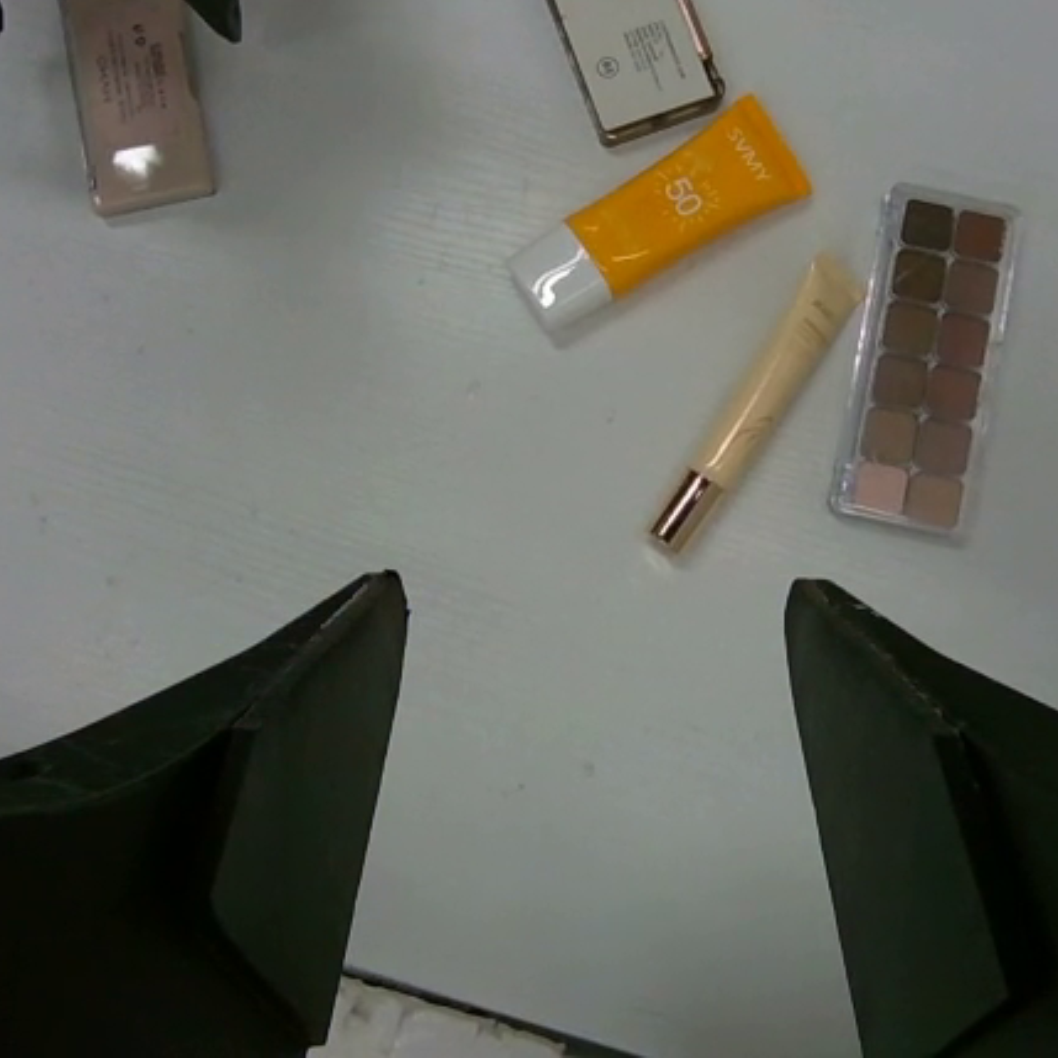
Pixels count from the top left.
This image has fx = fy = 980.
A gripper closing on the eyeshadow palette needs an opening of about 5.0 cm.
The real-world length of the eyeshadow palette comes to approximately 12.9 cm.
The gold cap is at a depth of 35.2 cm.
